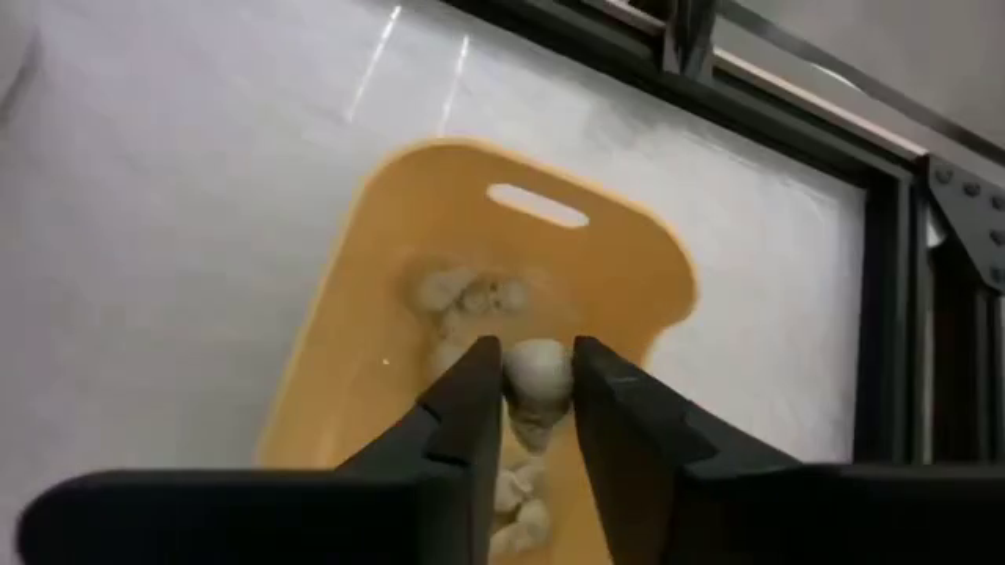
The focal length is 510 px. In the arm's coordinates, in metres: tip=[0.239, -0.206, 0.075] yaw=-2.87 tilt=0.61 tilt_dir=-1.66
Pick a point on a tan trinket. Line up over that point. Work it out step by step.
Tan trinket: pixel (534, 382)
Going straight down, the gripper lands at: (547, 367)
Error right in the picture ≈ -0.006 m
Error up in the picture ≈ -0.003 m
Picture right, in the arm's axes = (cos(yaw), sin(yaw)) = (cos(-2.87), sin(-2.87)) = (-0.963, -0.268)
Picture up, in the arm's axes = (-sin(yaw), cos(yaw)) = (0.268, -0.963)
Move = error right × picture right + error up × picture up = -0.006 × (-0.963, -0.268) + (-0.003) × (0.268, -0.963) = (0.005, 0.004) m
Target = tip + move = (0.239, -0.206) + (0.005, 0.004) = (0.244, -0.202) m
Distance to move = √(0.005² + 0.004²) = 0.006 m
Lined up before moving (within 0.02 m)? 0.006 < 0.02, so yes
